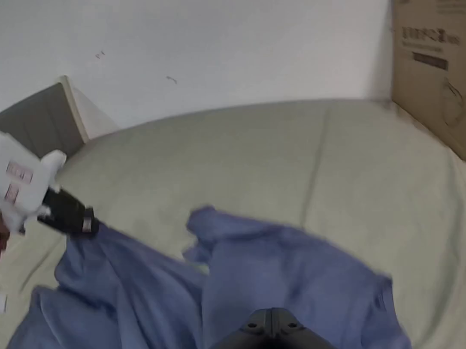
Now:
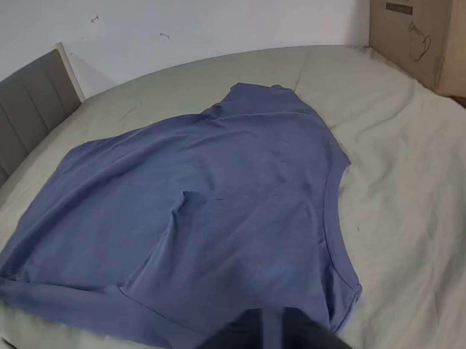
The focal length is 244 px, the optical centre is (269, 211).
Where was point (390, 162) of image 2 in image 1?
[437, 301]
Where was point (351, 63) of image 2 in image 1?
[377, 126]
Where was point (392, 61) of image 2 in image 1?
[420, 121]
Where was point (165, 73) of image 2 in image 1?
[170, 123]
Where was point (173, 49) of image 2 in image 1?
[180, 95]
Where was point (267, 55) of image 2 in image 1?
[282, 110]
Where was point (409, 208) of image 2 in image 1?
out of view
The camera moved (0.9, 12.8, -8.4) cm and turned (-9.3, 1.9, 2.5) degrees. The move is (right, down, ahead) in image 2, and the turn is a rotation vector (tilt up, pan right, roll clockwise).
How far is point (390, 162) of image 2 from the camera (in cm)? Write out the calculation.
Same point in image 1: (437, 301)
Lens distortion: too large to triangulate
Depth by eye ≈ 32.5 cm
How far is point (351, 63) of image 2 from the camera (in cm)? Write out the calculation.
Same point in image 1: (377, 126)
Lens distortion: too large to triangulate
Depth by eye ≈ 67.1 cm
